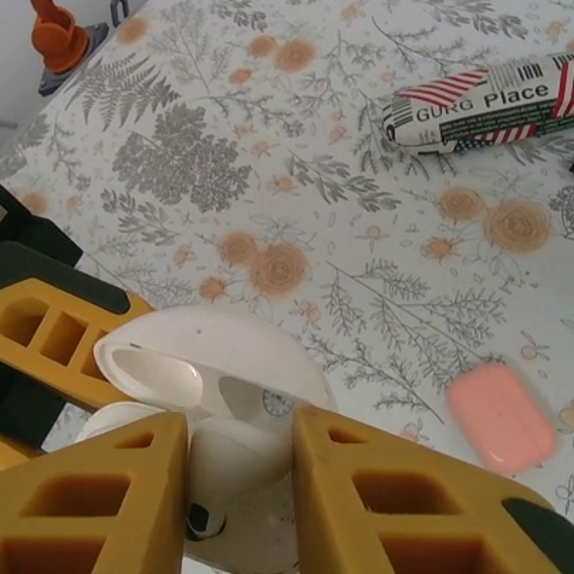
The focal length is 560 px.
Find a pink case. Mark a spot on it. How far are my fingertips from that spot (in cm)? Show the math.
Where the fingertips would meet: at (240, 438), depth ≈ 9.4 cm
Pink case: at (499, 417), depth ≈ 32.0 cm
Forward = object depth - fingertip depth = 32.0 - 9.4 = 22.6 cm
Right of the fingertips ≈ 15.0 cm
Down from the fingertips ≈ 7.1 cm
Distance = √(forward² + right² + down²) = √(22.6² + 15.0² + 7.1²) = 28.0 cm
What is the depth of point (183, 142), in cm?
53.7
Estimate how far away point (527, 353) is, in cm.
34.9
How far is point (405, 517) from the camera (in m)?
0.061
